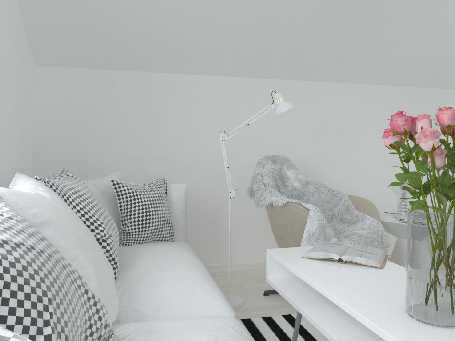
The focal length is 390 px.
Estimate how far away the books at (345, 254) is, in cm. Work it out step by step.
Opposite edges: (310, 248), (384, 258)
Actual size ~ 33.5 cm
Size in the image = sqrt((384 - 310)**2 + (258 - 248)**2) = 75 px
Depth = focal length * actual size / size in the image = 390 * 33.5 / 75 = 174.2 cm
